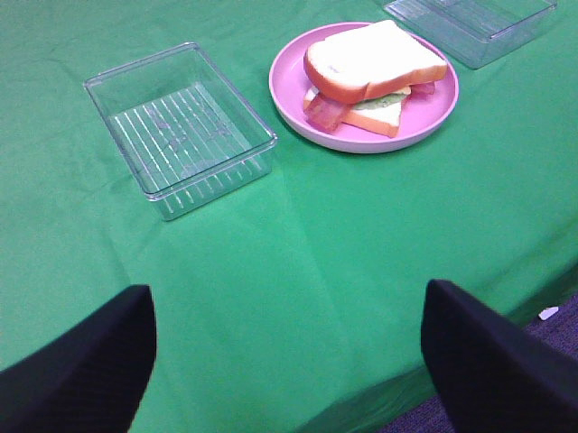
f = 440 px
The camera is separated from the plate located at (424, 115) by 494 millimeters.
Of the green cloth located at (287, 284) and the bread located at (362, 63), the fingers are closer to the green cloth.
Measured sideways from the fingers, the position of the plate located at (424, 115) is 158 millimeters to the right.
